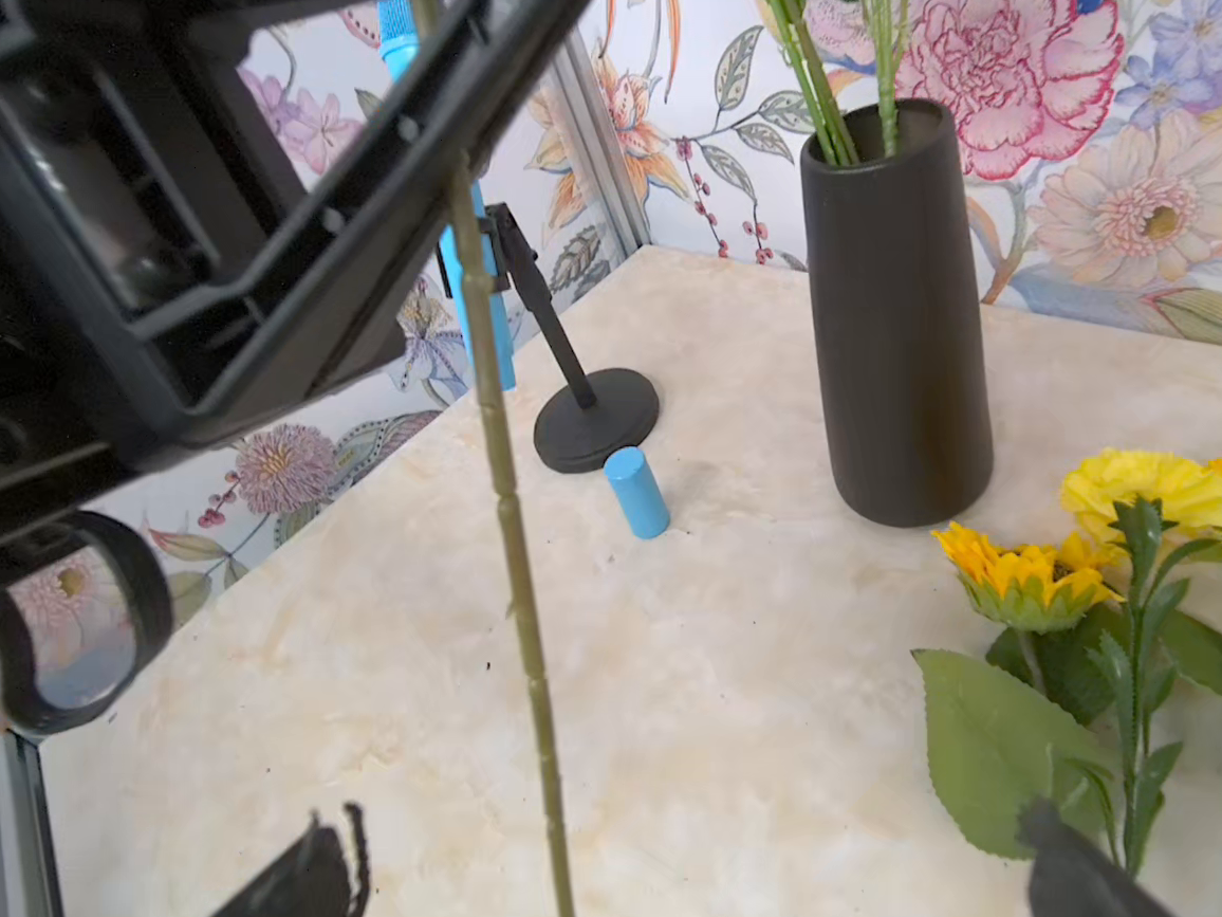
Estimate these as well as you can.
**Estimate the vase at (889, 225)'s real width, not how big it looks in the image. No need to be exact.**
8cm.

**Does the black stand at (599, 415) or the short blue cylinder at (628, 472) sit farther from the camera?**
The black stand.

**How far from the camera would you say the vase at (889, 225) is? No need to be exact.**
32cm.

